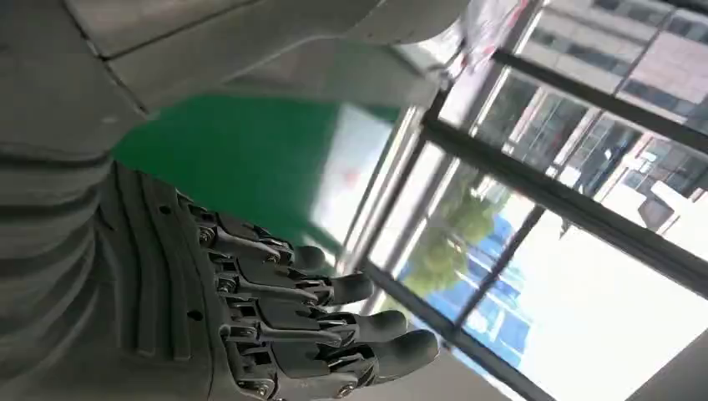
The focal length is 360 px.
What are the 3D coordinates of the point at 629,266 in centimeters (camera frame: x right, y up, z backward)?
(163.7, -37.5, -213.4)

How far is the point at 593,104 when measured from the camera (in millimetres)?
2156

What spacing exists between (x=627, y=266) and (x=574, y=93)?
3.574ft

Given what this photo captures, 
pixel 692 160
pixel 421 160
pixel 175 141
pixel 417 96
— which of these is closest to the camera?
pixel 175 141

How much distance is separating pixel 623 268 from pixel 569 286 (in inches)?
12.40

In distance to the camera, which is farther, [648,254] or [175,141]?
[648,254]

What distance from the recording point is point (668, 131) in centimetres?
199.5

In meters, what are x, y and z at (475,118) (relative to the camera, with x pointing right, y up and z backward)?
(0.827, 0.586, -2.487)

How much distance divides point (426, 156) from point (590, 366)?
175.1 centimetres

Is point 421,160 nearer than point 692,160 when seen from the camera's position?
No

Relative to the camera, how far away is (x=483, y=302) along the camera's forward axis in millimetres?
2598

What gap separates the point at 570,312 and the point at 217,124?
2.627 meters

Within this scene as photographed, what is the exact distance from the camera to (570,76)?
7.218 feet

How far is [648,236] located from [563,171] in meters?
0.585

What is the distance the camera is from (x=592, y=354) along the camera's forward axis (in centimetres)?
229.2

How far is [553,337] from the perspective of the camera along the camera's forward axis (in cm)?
239.4

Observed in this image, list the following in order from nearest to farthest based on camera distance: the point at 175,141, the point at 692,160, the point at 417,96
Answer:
the point at 175,141 < the point at 417,96 < the point at 692,160

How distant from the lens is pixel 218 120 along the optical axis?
0.331m

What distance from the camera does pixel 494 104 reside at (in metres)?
2.420

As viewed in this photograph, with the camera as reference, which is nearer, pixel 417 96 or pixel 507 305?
pixel 417 96

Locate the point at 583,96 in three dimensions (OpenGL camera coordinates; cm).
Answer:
(138.3, 64.9, -217.7)

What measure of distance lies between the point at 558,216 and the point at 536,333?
0.818m

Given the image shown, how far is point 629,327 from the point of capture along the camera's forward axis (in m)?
2.171
